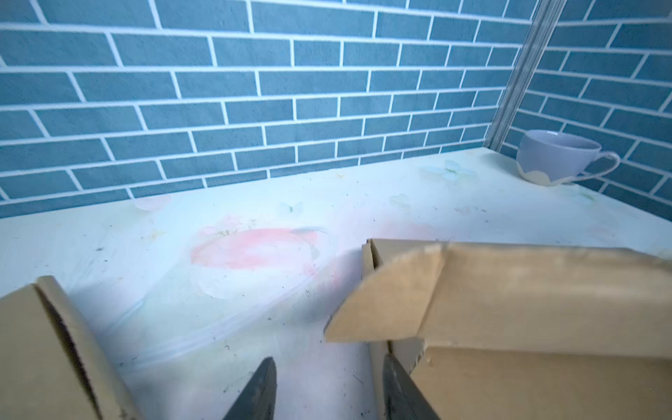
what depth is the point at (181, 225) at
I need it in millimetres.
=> Estimated at 350 millimetres.
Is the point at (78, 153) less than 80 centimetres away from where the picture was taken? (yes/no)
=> Yes
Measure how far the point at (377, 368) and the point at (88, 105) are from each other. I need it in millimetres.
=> About 503 millimetres, straight-line.
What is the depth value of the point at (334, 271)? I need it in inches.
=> 11.3 inches.
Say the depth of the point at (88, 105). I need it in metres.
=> Roughly 0.347 metres.
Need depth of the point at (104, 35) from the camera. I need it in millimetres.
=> Maybe 317 millimetres.
